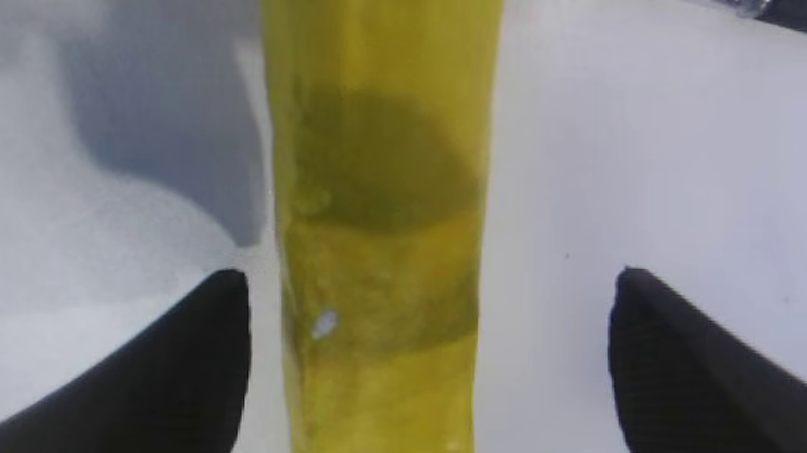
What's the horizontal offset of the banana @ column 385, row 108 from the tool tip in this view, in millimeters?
7 to the left
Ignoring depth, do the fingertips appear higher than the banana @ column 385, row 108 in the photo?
no
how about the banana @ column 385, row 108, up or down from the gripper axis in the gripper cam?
up
